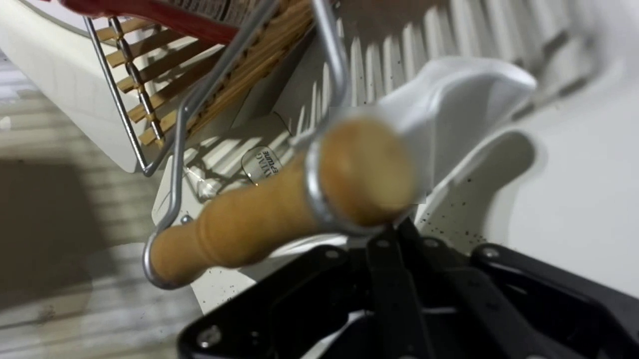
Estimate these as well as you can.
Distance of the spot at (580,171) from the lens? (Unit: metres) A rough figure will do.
0.15 metres.

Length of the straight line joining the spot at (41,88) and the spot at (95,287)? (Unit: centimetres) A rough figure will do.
33 centimetres.

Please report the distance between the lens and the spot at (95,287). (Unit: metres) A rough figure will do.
0.53 metres.

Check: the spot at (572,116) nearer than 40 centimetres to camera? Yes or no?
Yes.

